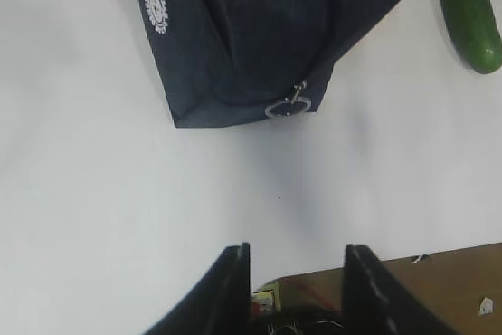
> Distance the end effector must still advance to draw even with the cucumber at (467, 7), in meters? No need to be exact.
0.36 m
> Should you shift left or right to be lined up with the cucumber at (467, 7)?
Right
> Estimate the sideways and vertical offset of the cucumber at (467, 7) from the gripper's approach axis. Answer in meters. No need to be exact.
0.17 m right, then 0.06 m up
